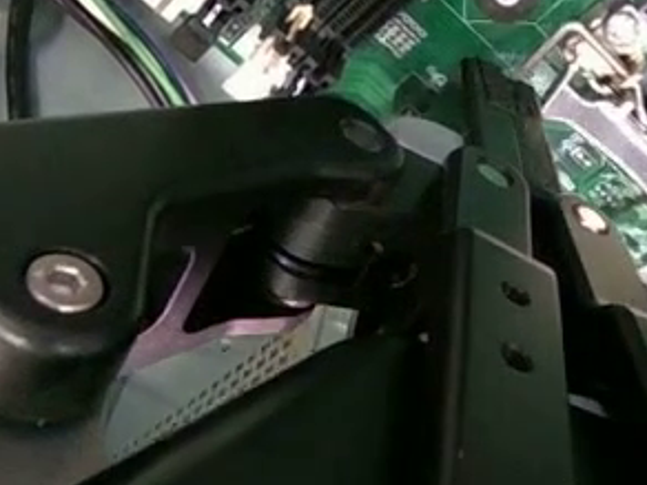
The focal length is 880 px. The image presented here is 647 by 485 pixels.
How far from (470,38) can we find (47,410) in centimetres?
11.6

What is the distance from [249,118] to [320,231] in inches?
0.65

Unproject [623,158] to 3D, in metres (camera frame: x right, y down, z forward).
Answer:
(0.060, -0.017, 0.170)

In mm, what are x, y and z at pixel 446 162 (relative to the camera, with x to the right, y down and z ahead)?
(17, -11, 122)

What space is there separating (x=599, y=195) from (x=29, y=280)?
0.139 m

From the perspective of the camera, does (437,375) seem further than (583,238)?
No

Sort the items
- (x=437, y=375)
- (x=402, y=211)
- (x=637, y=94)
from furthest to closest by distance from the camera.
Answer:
(x=637, y=94)
(x=402, y=211)
(x=437, y=375)

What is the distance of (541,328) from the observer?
89 mm

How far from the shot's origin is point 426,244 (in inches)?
4.14

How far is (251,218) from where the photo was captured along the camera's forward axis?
104 mm

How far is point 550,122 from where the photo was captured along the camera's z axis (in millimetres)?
176

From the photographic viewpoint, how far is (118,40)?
17.6 cm

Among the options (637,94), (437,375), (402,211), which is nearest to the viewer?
(437,375)

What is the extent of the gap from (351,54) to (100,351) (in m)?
0.109

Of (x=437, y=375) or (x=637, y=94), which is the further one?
(x=637, y=94)

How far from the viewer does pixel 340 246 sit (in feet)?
0.366

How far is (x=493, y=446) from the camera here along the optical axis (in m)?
0.072

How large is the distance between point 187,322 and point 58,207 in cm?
3.1

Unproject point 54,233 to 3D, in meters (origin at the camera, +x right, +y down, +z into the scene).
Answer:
(-0.023, -0.001, 0.080)

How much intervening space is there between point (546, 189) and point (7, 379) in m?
0.078

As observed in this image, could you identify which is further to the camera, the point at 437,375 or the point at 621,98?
the point at 621,98

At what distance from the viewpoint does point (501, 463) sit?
7.1cm

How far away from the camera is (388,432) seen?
7.8 cm
